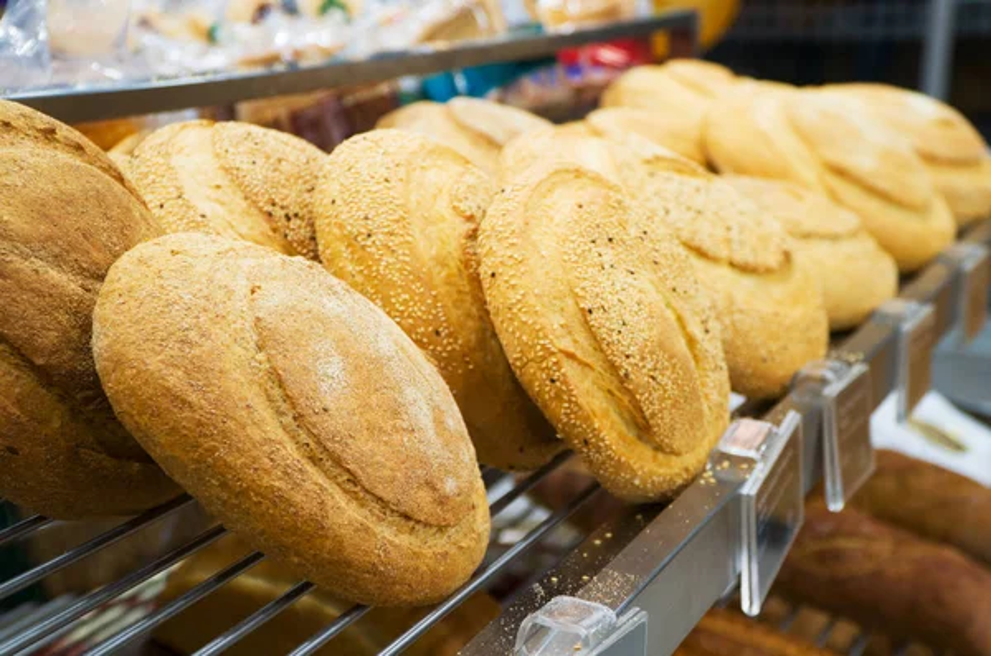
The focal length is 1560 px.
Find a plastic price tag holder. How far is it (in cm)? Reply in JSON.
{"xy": [763, 498], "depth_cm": 71.9}
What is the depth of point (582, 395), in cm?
67.7
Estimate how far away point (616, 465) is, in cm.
69.0
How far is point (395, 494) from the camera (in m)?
0.586
